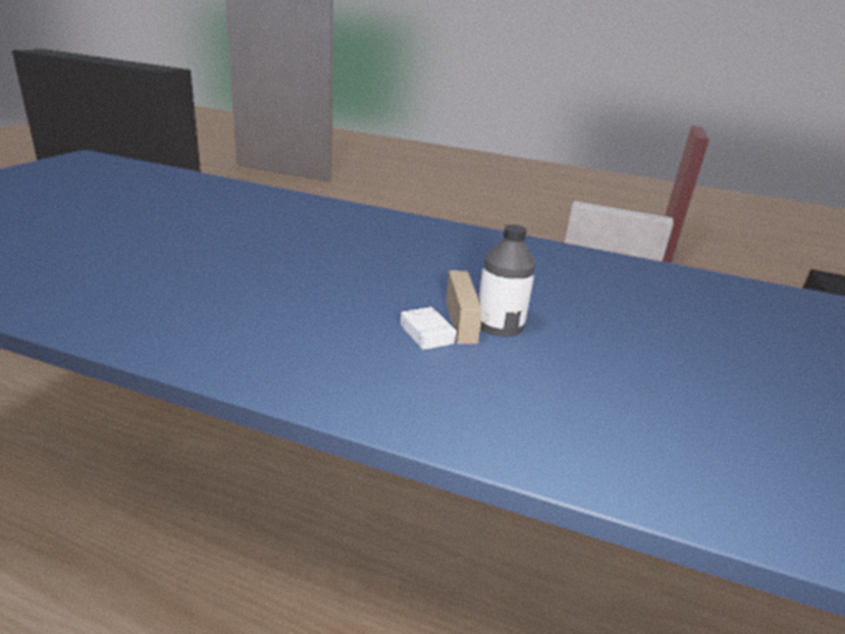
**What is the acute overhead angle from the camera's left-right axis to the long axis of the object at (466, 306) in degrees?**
85°.

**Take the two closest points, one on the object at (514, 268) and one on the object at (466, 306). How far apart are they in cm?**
0.8 cm.

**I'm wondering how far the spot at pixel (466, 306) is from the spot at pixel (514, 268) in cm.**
8.0 cm.

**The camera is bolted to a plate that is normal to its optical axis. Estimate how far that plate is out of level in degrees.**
62°.

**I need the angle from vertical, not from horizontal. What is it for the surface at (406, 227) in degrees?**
90°.

